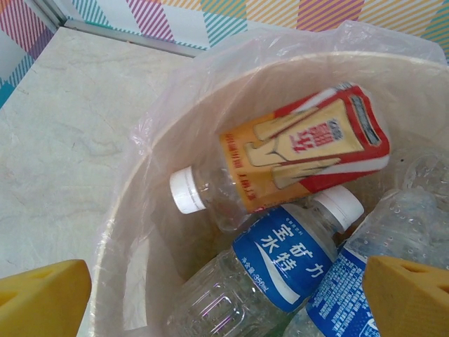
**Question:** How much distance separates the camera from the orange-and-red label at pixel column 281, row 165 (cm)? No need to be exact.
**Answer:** approx. 16 centimetres

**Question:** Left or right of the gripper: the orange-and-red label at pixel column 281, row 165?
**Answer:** right

